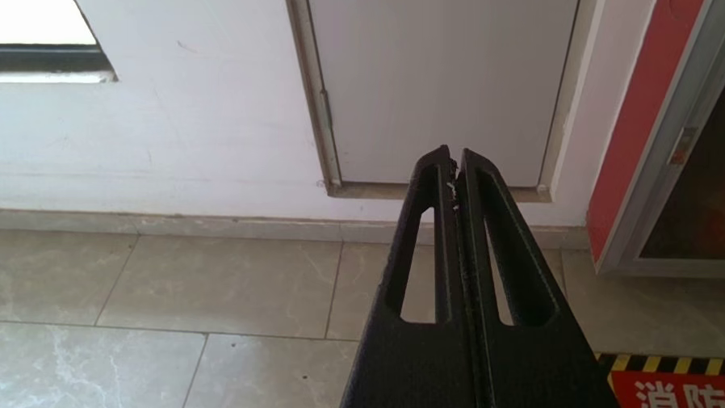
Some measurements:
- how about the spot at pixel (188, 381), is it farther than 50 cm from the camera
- yes
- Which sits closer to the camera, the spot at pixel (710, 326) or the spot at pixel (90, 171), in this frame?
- The spot at pixel (710, 326), it seems.
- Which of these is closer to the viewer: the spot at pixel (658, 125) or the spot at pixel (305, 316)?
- The spot at pixel (658, 125), I think.
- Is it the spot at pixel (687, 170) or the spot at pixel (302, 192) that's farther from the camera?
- The spot at pixel (302, 192) lies farther out.
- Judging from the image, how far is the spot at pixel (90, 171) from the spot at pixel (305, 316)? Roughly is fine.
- Around 66 cm.
